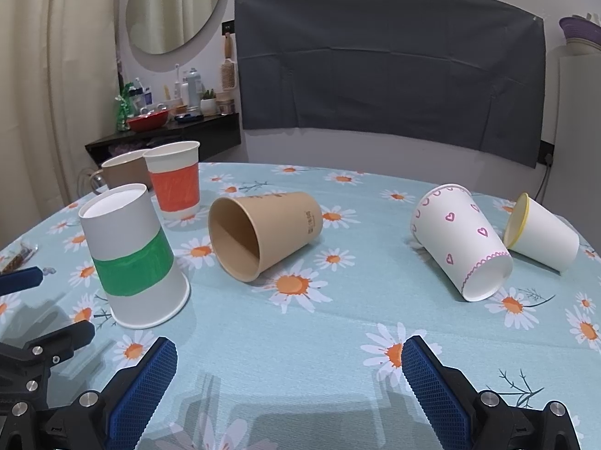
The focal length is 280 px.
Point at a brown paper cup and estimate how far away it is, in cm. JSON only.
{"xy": [268, 233], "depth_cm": 20.8}
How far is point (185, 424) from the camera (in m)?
0.131
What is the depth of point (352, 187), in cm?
42.3
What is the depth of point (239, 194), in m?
0.408
